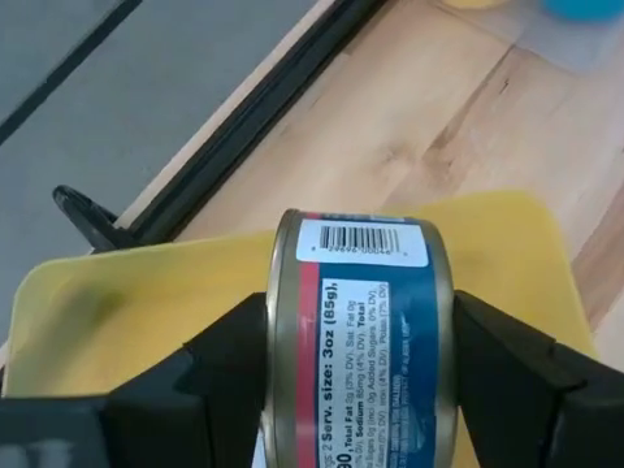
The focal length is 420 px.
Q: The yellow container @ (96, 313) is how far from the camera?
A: 25.2 cm
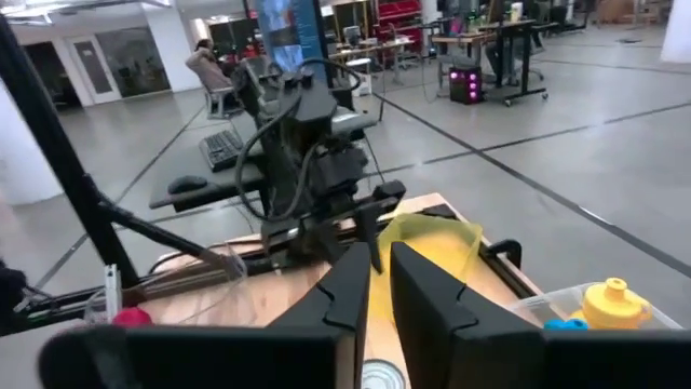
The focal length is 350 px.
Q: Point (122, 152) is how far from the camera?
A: 440.9 cm
